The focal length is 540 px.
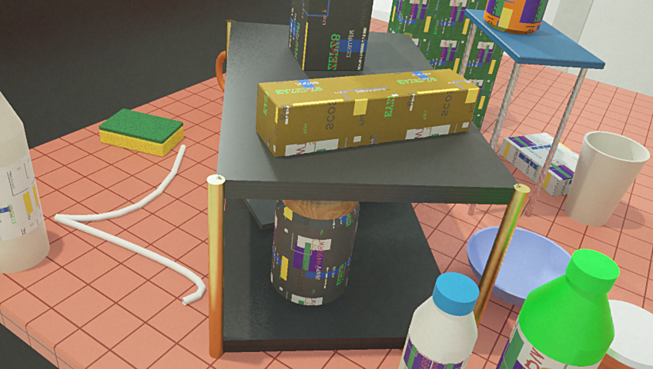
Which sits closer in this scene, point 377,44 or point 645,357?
point 645,357

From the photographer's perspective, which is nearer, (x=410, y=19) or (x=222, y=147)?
(x=222, y=147)

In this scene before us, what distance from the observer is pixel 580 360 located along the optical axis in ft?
1.203

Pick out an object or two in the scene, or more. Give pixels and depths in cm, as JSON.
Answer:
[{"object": "cup", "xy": [603, 176], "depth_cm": 64.6}, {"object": "bottle", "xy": [566, 318], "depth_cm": 36.3}, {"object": "sponge", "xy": [142, 132], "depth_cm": 71.2}]

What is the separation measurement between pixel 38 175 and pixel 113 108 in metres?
0.359

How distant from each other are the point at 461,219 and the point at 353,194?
0.322m

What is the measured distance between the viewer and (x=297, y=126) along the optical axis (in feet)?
1.290

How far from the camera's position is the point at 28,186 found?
0.490 metres

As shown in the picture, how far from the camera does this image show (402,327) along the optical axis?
0.491m

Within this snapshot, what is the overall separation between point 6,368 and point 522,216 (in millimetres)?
942

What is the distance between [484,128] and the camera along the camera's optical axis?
2.947 ft

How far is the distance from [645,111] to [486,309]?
0.727 m

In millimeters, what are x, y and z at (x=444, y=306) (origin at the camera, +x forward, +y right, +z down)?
(373, 81, 84)

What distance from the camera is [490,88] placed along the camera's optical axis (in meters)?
0.834

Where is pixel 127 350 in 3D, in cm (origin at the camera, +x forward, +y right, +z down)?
(45.6, -16.7, 14.0)

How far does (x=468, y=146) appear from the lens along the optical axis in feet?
1.476

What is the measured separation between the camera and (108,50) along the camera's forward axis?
0.926m
